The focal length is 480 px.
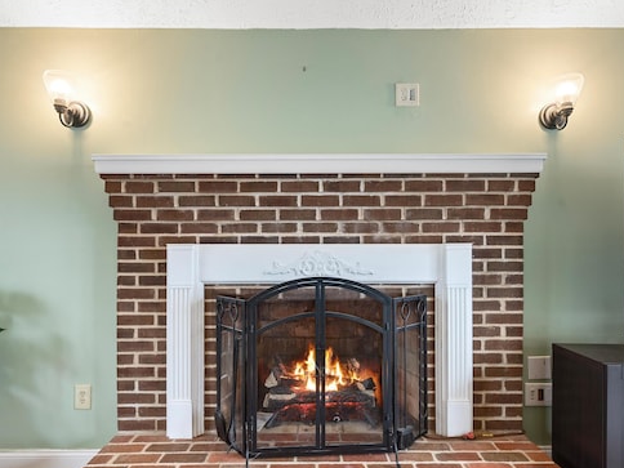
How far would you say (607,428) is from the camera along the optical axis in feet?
5.63

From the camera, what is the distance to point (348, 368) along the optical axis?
82.3 inches

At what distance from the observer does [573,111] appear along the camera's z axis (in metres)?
2.27

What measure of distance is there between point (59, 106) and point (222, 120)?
73 centimetres

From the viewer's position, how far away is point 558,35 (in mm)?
2333

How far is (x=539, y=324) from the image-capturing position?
7.49 ft

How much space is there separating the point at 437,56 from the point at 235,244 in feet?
4.32

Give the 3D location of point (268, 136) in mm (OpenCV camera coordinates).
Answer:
(-208, -468, 2309)

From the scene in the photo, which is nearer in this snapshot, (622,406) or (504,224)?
(622,406)

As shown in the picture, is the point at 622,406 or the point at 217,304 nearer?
the point at 622,406

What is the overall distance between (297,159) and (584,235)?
1426mm

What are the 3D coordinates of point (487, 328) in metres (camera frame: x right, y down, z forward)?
(0.83, 0.45, 2.24)

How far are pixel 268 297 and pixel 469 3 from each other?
5.14 ft

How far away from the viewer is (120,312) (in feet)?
7.33

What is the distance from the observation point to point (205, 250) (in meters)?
2.22

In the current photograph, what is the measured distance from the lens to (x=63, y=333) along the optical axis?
7.45 feet

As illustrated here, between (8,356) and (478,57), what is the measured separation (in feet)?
8.78

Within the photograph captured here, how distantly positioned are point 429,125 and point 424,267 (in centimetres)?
68

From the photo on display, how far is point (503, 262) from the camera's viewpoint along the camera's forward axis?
225 centimetres

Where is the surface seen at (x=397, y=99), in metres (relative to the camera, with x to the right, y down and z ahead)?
(0.41, -0.64, 2.31)

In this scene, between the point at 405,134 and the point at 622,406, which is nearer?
the point at 622,406
